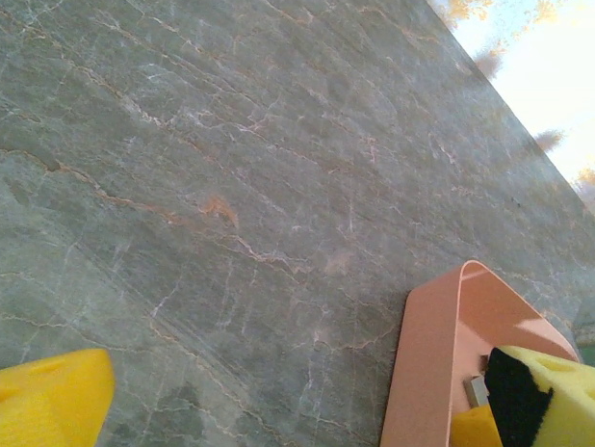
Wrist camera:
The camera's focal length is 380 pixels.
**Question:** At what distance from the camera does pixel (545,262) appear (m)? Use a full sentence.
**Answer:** Pixel (545,262) lies at roughly 0.388 m from the camera.

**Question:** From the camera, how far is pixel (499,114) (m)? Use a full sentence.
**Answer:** The camera is separated from pixel (499,114) by 0.468 m.

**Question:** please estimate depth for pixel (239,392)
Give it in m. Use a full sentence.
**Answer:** Pixel (239,392) sits 0.158 m from the camera.

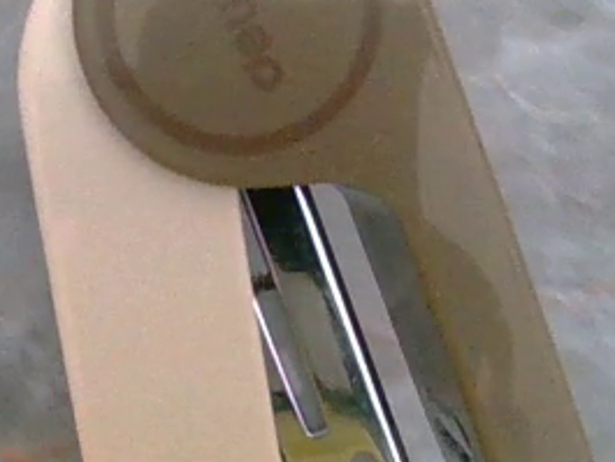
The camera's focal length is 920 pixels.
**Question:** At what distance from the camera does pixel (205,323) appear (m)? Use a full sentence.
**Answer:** Pixel (205,323) lies at roughly 0.069 m from the camera.

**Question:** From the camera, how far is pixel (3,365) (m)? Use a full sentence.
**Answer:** The camera is separated from pixel (3,365) by 0.127 m.

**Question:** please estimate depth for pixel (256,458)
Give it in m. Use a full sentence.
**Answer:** Pixel (256,458) sits 0.071 m from the camera.

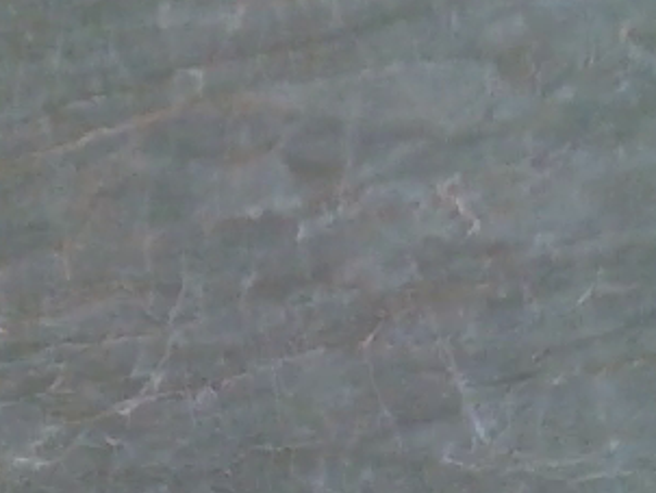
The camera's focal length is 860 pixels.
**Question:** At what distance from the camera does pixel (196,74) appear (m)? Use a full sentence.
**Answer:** Pixel (196,74) lies at roughly 0.313 m from the camera.

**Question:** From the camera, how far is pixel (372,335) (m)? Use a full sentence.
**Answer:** The camera is separated from pixel (372,335) by 0.219 m.

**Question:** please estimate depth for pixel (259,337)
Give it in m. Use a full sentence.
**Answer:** Pixel (259,337) sits 0.224 m from the camera.

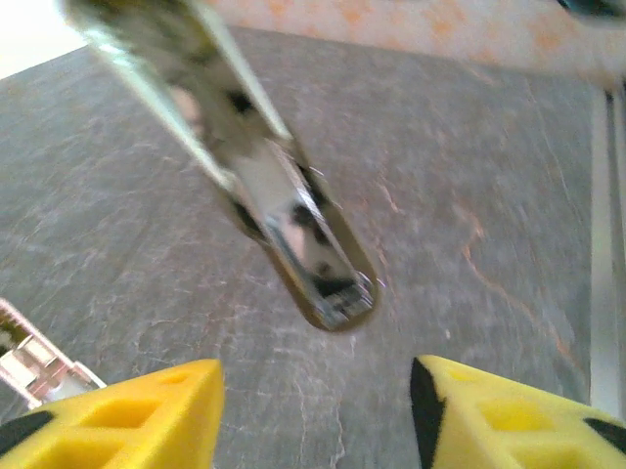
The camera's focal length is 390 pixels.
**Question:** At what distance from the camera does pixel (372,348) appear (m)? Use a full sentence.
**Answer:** Pixel (372,348) lies at roughly 0.224 m from the camera.

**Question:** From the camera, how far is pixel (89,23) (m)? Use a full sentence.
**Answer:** The camera is separated from pixel (89,23) by 0.071 m.

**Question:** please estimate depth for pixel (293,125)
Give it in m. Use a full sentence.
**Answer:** Pixel (293,125) sits 0.409 m from the camera.

